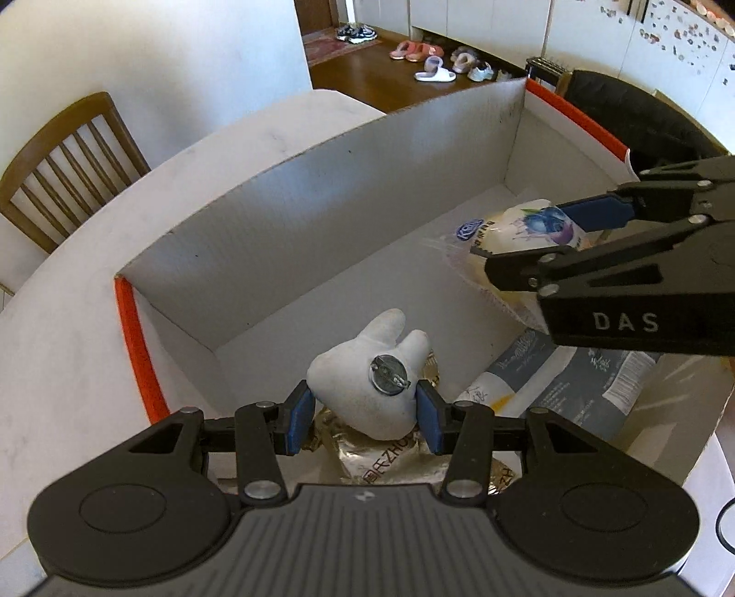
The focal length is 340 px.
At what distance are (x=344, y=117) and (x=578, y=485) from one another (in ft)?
1.236

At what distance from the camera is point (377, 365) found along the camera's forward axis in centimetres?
13.8

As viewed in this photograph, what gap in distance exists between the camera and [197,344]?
20.5 centimetres

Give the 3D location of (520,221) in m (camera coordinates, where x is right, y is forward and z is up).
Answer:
(0.080, 0.159, 0.043)

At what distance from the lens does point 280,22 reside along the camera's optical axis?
2.492 feet

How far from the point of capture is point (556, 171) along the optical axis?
0.206 metres

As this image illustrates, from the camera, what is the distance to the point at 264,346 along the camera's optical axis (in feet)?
0.739

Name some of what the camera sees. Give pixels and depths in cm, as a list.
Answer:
- crinkled gold foil packet [391, 464]: 14.4 cm
- pale desk [83, 330]: 24.8 cm
- white plush tooth-shaped brooch [368, 390]: 13.5 cm
- open cardboard box [322, 202]: 18.3 cm
- blueberry snack packet [519, 234]: 15.4 cm

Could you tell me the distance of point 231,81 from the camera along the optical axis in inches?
32.65

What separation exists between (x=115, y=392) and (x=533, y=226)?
0.315 m

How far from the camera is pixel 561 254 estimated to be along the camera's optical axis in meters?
0.112

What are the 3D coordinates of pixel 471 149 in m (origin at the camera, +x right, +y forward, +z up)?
(0.075, 0.213, 0.109)

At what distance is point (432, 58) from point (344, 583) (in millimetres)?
2296

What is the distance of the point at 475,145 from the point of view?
211 mm

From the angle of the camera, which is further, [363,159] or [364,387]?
[363,159]

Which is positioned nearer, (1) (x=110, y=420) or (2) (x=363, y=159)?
(2) (x=363, y=159)

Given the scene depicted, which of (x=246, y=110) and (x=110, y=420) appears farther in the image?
(x=246, y=110)

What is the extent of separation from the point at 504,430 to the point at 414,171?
0.166 m
